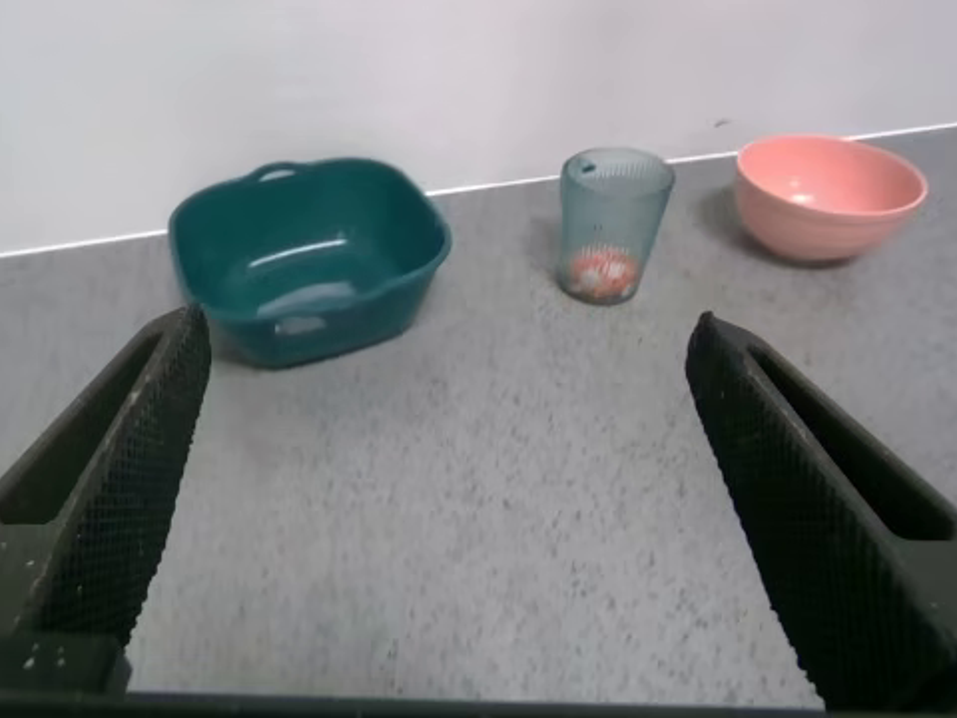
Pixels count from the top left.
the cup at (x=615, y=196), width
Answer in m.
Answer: My estimate is 0.074 meters.
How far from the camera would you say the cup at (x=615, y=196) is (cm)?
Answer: Somewhere near 47.7 centimeters.
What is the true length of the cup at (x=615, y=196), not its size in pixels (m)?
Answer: Approximately 0.131 meters.
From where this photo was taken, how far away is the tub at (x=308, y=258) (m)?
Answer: It's roughly 0.614 meters from the lens.
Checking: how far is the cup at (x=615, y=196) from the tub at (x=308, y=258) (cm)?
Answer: Estimated: 28.2 centimeters.
